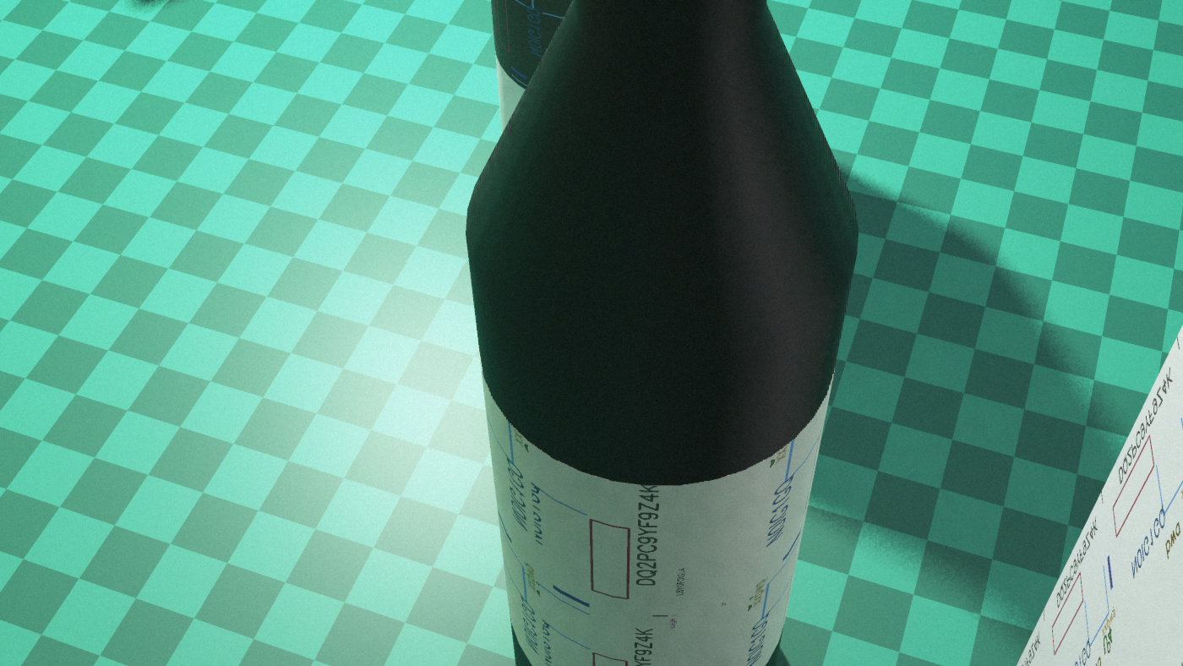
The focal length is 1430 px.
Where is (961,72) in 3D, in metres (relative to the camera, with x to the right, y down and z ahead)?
(0.151, -0.107, 0.583)

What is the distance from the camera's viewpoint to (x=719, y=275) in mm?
245

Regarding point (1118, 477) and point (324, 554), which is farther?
point (324, 554)

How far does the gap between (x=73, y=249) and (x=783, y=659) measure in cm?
29.8

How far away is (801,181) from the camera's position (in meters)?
0.248

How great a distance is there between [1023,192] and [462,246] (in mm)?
213

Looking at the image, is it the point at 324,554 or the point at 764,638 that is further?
the point at 324,554

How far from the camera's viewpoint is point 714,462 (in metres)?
0.277

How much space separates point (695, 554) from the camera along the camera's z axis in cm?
30.3

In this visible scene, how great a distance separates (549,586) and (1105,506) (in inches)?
4.86

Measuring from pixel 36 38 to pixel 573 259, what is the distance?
1.442ft

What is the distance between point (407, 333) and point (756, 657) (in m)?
0.192

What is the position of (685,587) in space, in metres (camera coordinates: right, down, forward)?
(0.021, 0.056, 0.313)

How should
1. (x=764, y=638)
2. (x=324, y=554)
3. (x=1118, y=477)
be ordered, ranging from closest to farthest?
(x=1118, y=477), (x=764, y=638), (x=324, y=554)

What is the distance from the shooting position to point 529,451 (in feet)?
0.953

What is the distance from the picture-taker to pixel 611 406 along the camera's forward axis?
10.33 inches

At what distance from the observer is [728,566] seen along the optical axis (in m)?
0.312

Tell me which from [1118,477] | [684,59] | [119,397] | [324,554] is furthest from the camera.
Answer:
[119,397]

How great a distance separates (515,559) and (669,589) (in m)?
0.045

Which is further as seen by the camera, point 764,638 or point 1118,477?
point 764,638

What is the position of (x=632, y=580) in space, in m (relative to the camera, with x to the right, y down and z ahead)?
(0.009, 0.054, 0.310)

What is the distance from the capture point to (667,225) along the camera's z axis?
0.786ft

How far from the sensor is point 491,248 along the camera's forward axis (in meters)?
0.263
